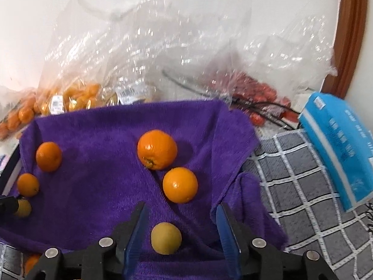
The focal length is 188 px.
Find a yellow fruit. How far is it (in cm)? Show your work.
Position in the image: (166, 238)
Edges: (150, 238), (182, 238)
Size in pixels = 182 - 150 = 32 px
True size ≈ 2.6 cm
Depth = focal length · true size / size in pixels = 188 · 2.6 / 32 = 15.3 cm
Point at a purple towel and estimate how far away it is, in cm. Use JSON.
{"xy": [106, 141], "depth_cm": 24.7}
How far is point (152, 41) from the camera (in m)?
0.219
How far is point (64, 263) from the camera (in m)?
0.062
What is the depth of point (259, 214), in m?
0.139
